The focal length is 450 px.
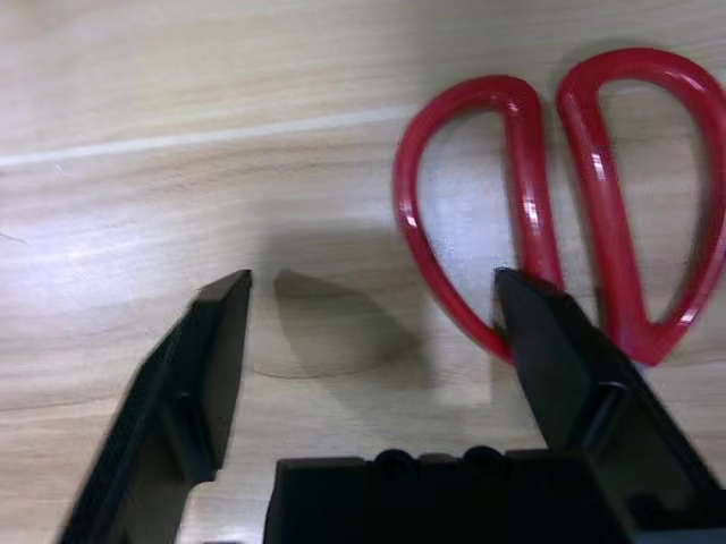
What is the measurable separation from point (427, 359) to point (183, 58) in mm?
120

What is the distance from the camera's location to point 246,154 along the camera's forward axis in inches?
5.33

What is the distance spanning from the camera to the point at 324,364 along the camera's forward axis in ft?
0.464

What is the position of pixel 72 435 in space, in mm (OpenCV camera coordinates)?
(-96, 54, 148)

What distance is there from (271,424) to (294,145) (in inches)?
3.48

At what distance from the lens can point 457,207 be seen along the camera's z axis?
0.444 ft

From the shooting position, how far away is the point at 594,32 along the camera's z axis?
124 mm

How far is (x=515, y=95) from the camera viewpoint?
12.3cm

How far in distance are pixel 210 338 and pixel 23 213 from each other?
100 mm

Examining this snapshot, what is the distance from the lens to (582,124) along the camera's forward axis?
122 mm

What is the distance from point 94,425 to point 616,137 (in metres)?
0.186

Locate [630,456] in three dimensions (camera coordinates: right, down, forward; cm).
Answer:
(4.6, 3.2, 7.6)

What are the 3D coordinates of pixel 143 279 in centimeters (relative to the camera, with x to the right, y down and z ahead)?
(-7.0, 0.2, 14.3)

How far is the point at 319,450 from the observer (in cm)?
14.4

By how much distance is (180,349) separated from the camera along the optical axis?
9.3 centimetres

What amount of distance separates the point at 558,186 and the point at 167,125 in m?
0.120

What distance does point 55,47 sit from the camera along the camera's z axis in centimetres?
14.2

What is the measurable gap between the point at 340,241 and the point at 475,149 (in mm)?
49
